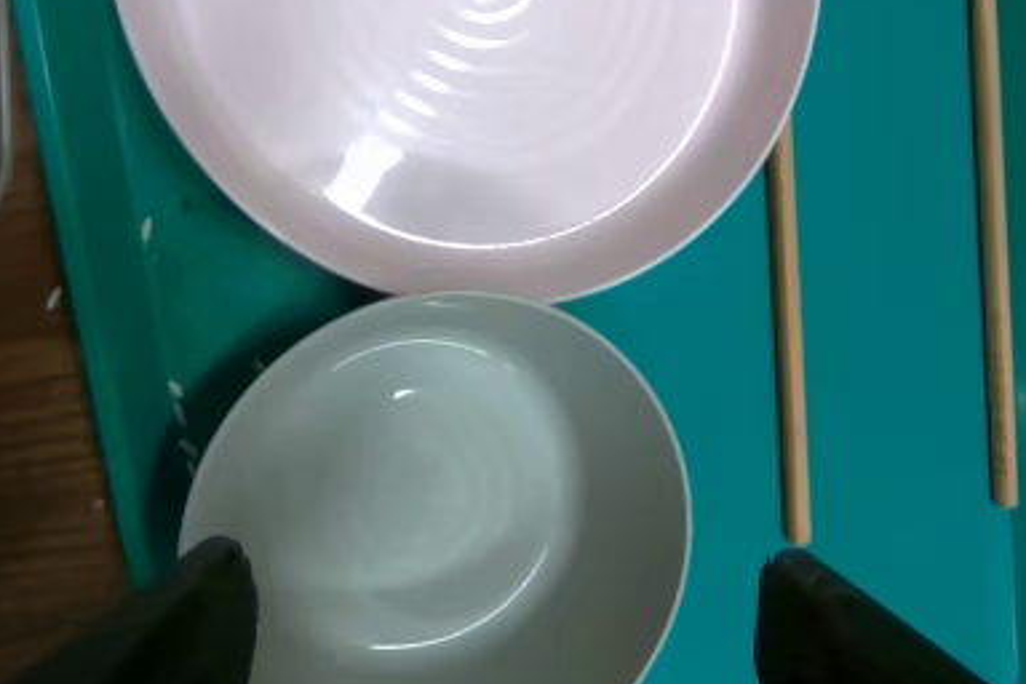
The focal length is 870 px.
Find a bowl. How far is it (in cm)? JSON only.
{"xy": [439, 479], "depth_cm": 24.4}
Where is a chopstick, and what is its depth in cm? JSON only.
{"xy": [984, 22], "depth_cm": 28.7}
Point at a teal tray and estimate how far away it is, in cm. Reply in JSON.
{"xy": [201, 297], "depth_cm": 22.5}
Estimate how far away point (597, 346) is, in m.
0.209
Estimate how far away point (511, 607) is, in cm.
24.6
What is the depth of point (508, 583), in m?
0.248
